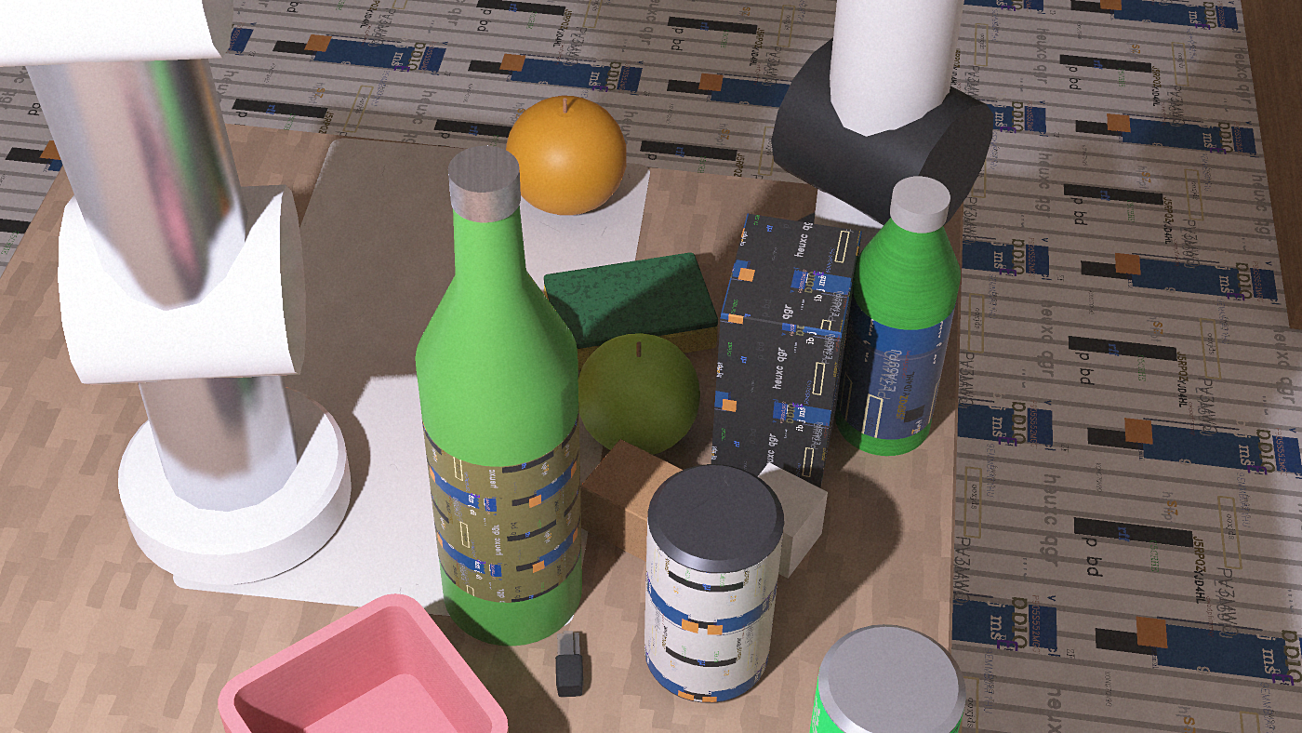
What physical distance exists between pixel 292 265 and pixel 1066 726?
114.1 cm

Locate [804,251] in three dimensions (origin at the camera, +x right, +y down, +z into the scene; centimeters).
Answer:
(8.4, -6.2, 95.9)

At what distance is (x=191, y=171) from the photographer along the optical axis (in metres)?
0.77

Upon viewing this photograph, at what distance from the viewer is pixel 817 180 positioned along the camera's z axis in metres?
1.02

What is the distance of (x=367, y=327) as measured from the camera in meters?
1.10

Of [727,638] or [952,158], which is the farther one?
[952,158]

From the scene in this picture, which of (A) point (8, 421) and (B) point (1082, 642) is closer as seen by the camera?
(A) point (8, 421)

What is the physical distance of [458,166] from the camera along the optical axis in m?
0.75

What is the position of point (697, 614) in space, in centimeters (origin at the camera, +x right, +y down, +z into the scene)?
(2.2, 12.0, 85.7)

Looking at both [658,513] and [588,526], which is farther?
[588,526]

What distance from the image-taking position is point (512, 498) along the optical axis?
0.85 meters

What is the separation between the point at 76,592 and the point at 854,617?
422 mm

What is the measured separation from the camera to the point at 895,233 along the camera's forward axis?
933 millimetres

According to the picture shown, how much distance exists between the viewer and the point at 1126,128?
2403 mm

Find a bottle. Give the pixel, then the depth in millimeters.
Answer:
[500,422], 807 millimeters

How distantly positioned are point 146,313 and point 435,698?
244 millimetres

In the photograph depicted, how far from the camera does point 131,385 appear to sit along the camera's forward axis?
1.06m

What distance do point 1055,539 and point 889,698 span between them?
119.4 centimetres

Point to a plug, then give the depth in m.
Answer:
(569, 665), 0.919 m
